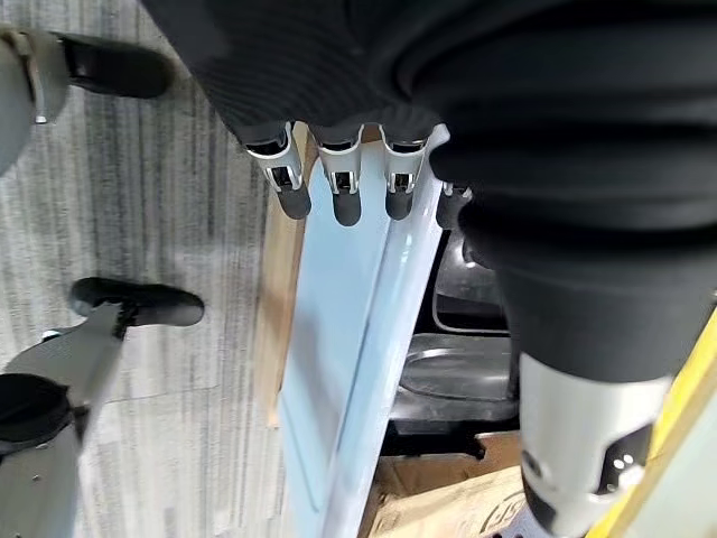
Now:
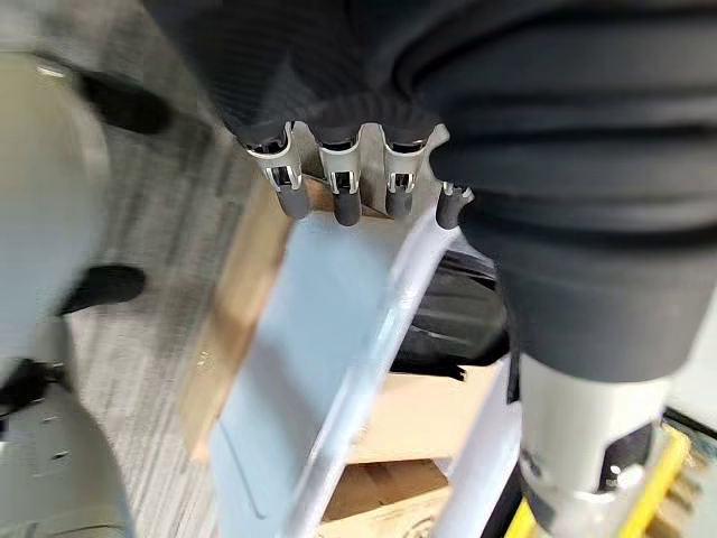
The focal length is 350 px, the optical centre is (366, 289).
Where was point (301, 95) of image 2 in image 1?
on the gripper
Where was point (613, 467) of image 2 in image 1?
on the gripper
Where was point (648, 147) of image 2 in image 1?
on the gripper
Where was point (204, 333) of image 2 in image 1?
[261, 302]
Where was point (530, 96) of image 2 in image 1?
on the gripper
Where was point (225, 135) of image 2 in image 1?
hidden
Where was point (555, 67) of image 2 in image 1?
on the gripper
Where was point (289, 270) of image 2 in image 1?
[315, 220]
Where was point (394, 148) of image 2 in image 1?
on the gripper
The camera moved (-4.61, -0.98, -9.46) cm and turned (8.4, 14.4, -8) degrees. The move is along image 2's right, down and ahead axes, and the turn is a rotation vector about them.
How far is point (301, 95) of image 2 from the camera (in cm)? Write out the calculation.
Match in image 1: it moves with the camera, so can't triangulate
Estimated depth ≈ 7.3 cm
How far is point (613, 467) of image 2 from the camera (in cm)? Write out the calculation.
Match in image 1: it moves with the camera, so can't triangulate
Estimated depth ≈ 6.9 cm
